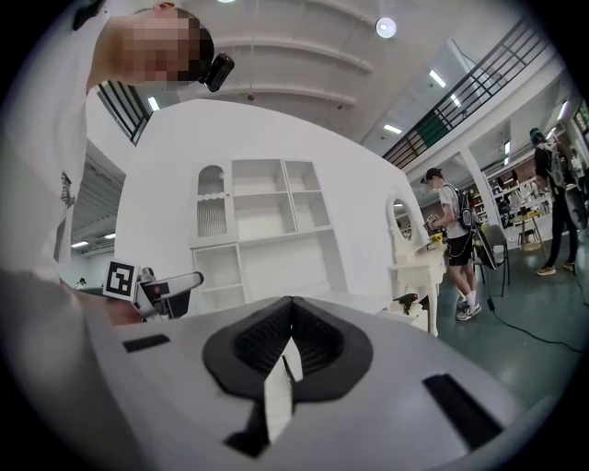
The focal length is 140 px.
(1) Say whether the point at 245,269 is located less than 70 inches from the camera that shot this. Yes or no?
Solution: Yes
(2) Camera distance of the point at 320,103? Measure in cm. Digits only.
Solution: 377.3
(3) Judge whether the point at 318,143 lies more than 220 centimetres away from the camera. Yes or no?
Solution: No
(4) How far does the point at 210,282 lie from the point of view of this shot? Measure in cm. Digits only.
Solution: 90.3
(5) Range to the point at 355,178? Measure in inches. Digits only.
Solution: 60.5
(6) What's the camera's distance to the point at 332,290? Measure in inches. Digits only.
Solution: 44.9
